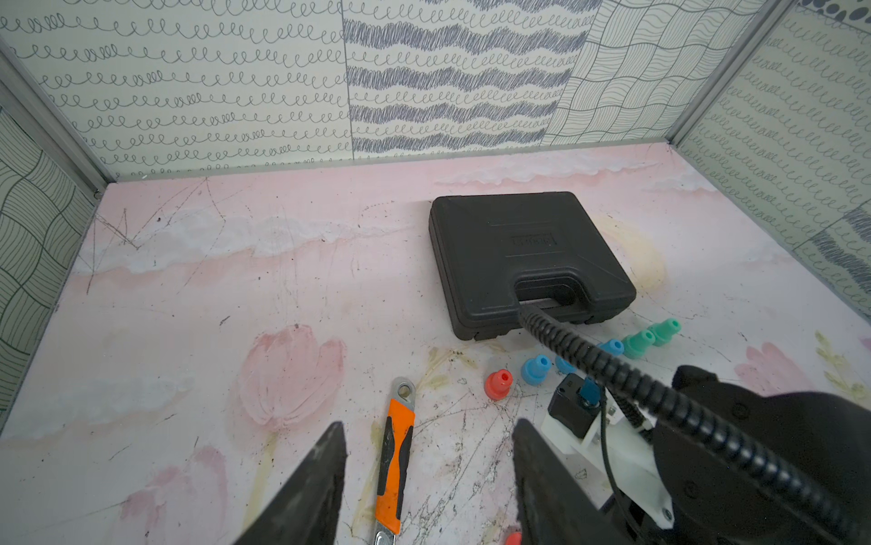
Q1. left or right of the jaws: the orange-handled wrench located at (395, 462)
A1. Left

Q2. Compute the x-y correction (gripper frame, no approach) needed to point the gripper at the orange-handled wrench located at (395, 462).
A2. Left: 3.2cm, down: 19.7cm

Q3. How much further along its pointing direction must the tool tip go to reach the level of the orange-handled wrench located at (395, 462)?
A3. 11.6cm

